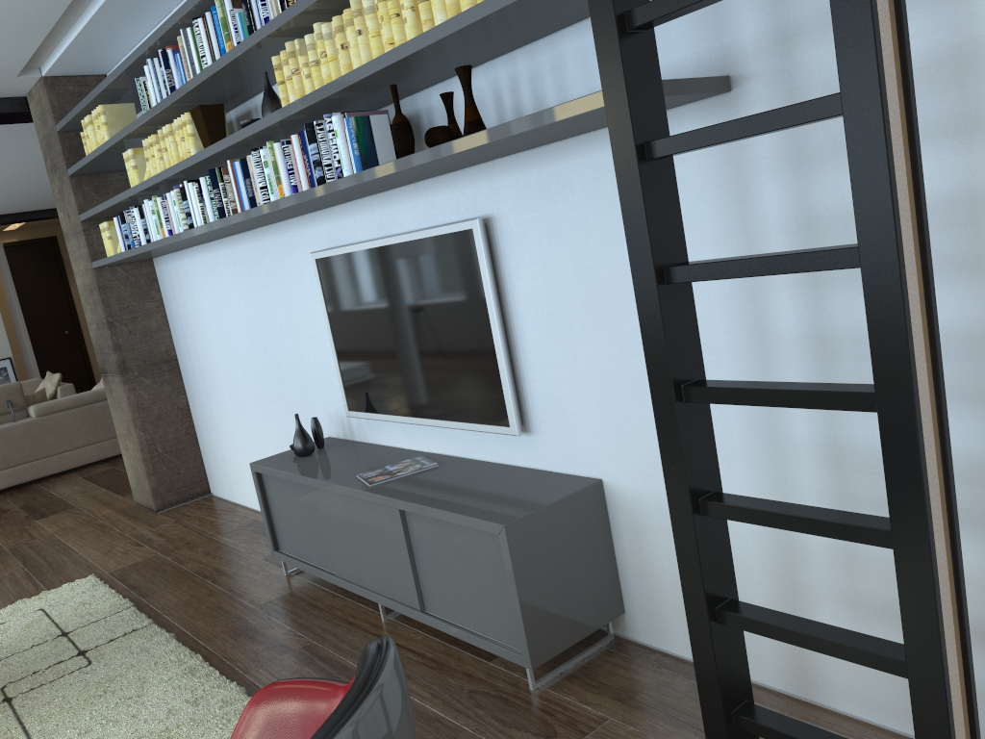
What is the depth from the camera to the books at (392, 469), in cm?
355.5
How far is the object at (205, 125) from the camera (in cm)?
405.2
